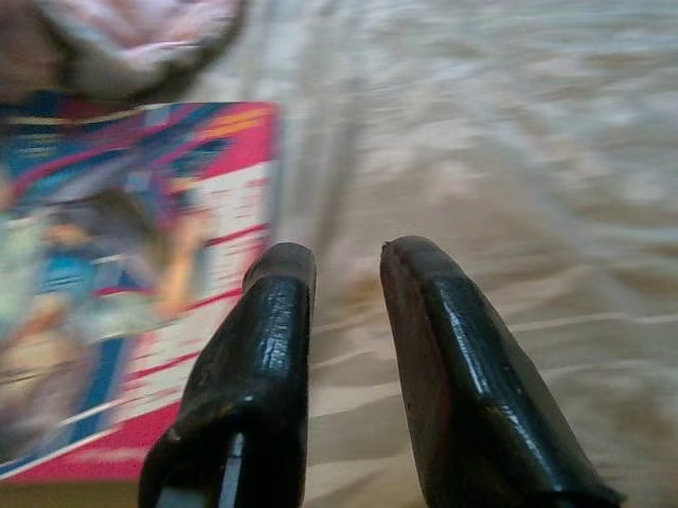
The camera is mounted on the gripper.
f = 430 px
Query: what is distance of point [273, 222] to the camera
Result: approximately 20.3 centimeters
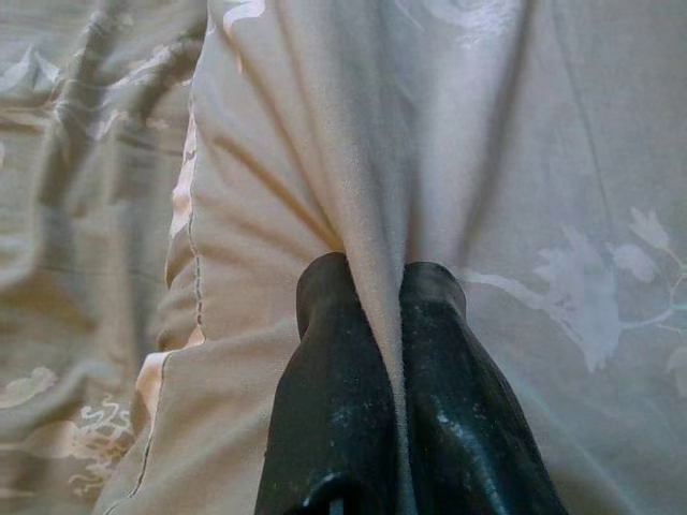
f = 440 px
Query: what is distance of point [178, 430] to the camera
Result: approximately 11.2 centimeters
